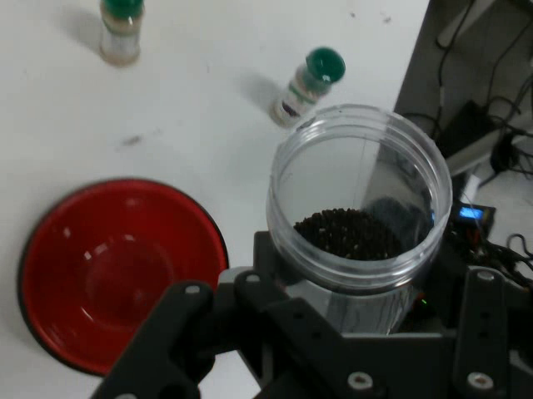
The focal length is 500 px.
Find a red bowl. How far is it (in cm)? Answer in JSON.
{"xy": [108, 274], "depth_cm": 43.2}
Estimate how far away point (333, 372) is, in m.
0.10
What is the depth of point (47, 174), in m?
0.45
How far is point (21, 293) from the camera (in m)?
0.37
